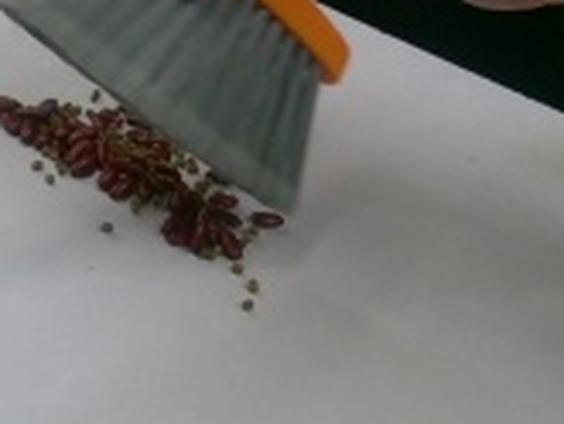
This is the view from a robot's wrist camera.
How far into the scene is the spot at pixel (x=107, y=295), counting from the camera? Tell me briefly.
Around 27.6 centimeters.
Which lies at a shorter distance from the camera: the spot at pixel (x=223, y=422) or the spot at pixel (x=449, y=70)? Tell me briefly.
Closer: the spot at pixel (x=223, y=422)
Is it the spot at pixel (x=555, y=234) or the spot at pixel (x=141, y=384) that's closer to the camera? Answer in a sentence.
That's the spot at pixel (x=141, y=384).
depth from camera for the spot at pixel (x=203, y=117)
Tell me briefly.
Estimated at 27.8 centimeters.
